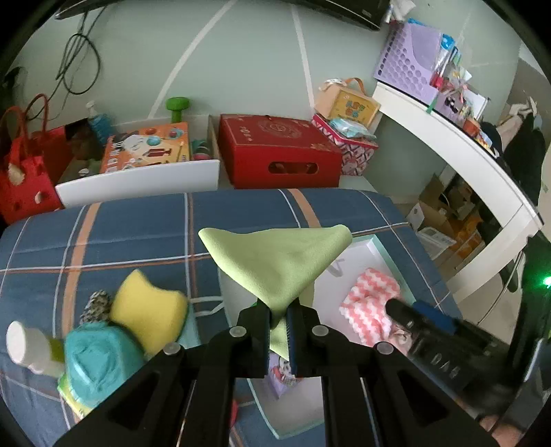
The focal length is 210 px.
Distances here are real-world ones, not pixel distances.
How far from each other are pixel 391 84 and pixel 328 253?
2.595 ft

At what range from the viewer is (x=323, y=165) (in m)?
0.575

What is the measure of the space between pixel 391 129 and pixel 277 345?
43.87 inches

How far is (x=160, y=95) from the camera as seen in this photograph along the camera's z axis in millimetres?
470

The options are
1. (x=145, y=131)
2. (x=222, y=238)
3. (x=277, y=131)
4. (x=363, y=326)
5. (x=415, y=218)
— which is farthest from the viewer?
(x=415, y=218)

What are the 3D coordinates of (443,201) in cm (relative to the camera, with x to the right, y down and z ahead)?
(131.6, -27.5, 124.3)

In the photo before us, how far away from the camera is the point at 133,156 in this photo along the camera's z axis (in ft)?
1.290

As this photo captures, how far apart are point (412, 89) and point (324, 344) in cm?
78.8

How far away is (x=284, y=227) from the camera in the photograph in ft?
1.247

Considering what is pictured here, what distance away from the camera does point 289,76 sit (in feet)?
1.827

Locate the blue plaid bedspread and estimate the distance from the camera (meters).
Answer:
(138, 227), 0.307 meters

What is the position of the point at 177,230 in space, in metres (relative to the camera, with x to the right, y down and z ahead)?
(-0.159, -0.010, 0.323)

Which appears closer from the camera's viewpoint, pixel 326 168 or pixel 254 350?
pixel 254 350

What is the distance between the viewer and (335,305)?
0.296m

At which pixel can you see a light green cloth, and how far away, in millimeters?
(276, 261), 123 millimeters

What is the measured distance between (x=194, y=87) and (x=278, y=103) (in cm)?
29.3

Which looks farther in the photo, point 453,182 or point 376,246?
point 453,182

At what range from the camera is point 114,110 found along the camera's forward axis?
431mm

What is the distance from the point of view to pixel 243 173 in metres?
0.494
